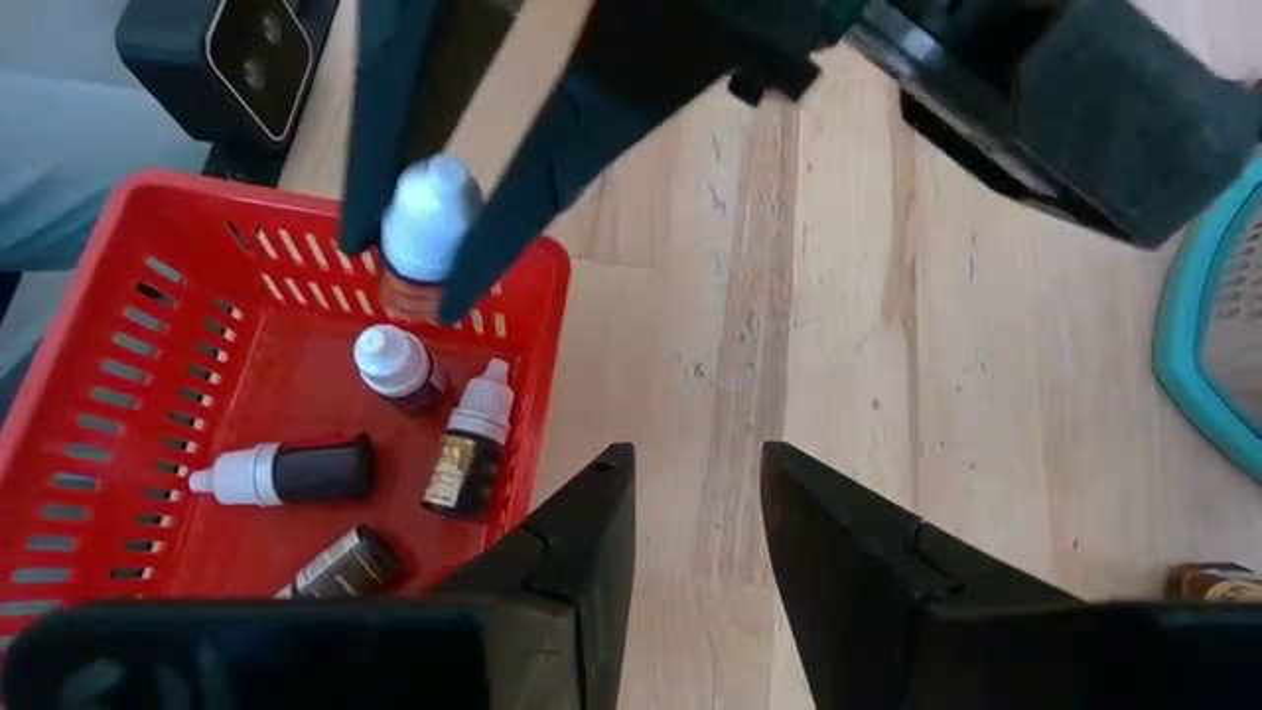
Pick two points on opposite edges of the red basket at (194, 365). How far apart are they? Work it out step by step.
Physical span ≈ 11.3 cm
Opposite edges: (18, 400), (532, 485)
Span in pixels = √((532 − 18)² + (485 − 400)²) = 521 px
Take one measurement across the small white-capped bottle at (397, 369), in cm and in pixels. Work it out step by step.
Physical span ≈ 1.8 cm
Opposite edges: (376, 391), (423, 344)
Span in pixels = √((423 − 376)² + (391 − 344)²) = 66 px
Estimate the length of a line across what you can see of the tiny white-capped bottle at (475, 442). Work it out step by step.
Physical span ≈ 4.9 cm
Opposite edges: (452, 515), (501, 361)
Span in pixels = √((501 − 452)² + (515 − 361)²) = 162 px
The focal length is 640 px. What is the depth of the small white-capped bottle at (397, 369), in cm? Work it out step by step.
Depth = focal length × physical span ÷ span in pixels = 640 × 1.8 ÷ 66 = 17.5 cm
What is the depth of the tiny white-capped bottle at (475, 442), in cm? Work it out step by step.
Depth = focal length × physical span ÷ span in pixels = 640 × 4.9 ÷ 162 = 19.4 cm
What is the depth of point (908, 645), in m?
0.059
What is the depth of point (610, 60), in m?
0.090
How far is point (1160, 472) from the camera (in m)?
0.222
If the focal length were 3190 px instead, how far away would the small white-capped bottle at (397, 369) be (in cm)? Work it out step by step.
Depth = focal length × physical span ÷ span in pixels = 3190 × 1.8 ÷ 66 = 87.0 cm
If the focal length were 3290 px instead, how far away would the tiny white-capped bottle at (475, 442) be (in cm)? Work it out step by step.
Depth = focal length × physical span ÷ span in pixels = 3290 × 4.9 ÷ 162 = 99.5 cm
